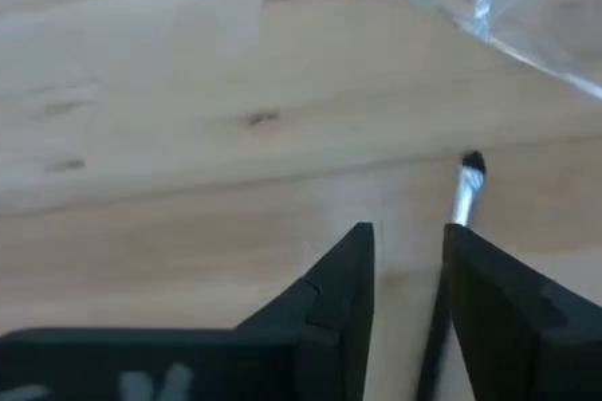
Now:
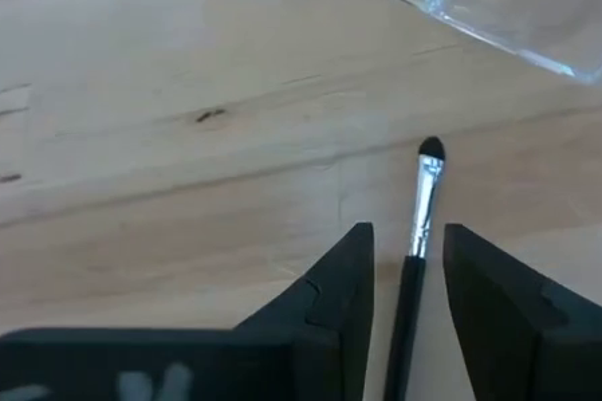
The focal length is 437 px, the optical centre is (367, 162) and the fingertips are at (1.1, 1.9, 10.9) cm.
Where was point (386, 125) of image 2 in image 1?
[429, 138]
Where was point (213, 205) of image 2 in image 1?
[256, 204]
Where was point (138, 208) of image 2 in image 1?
[184, 202]
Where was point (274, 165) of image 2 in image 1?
[317, 169]
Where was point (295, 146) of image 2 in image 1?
[339, 153]
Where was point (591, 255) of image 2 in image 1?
out of view
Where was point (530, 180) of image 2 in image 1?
[567, 198]
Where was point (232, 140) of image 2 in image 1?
[278, 143]
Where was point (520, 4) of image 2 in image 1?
[566, 30]
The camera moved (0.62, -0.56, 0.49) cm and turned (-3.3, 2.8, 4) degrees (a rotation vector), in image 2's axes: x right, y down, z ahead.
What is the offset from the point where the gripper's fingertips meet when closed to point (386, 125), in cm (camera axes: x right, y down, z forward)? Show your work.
In image 1: (429, 138)
Lens distortion: small
Without the rotation = (429, 138) rotated by (3.3, -2.8, -4) degrees = (405, 109)
Parallax in x = 405 - 386 = 19 px
Pixels from centre = 405 - 367 = 38 px
Depth = (focal length × move right - pixels from centre × move ahead) / parallax = (437 × 0.62 - 38 × 0.49) / 19 = (270.94 - 18.62) / 19 = 252.32 / 19 = 13.3 cm
Right of the camera = (x - centre x) × depth / focal length = (386 - 367) × 13.3 / 437 = 0.6 cm
Down from the camera = (y - centre y) × depth / focal length = (125 - 162) × 13.3 / 437 = -1.1 cm
From the fingertips = (right, down, depth) - fingertips = (0.6, -1.1, 13.3) - (1.1, 1.9, 10.9) = (-0.5, -3.0, 2.4) cm
Between the fingers? no
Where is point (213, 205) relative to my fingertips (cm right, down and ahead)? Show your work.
In image 1: (256, 204)
Lens distortion: small
Without the rotation = (256, 204) rotated by (3.3, -2.8, -4) degrees = (236, 188)
Parallax in x = 236 - 213 = 23 px
Pixels from centre = 236 - 367 = -131 px
Depth = (focal length × move right - pixels from centre × move ahead) / parallax = (437 × 0.62 - (-131) × 0.49) / 23 = (270.94 - (-64.19)) / 23 = 335.13 / 23 = 14.6 cm
Right of the camera = (x - centre x) × depth / focal length = (213 - 367) × 14.6 / 437 = -5.1 cm
Down from the camera = (y - centre y) × depth / focal length = (205 - 162) × 14.6 / 437 = 1.4 cm
From the fingertips = (right, down, depth) - fingertips = (-5.1, 1.4, 14.6) - (1.1, 1.9, 10.9) = (-6.2, -0.5, 3.7) cm
Between the fingers? no
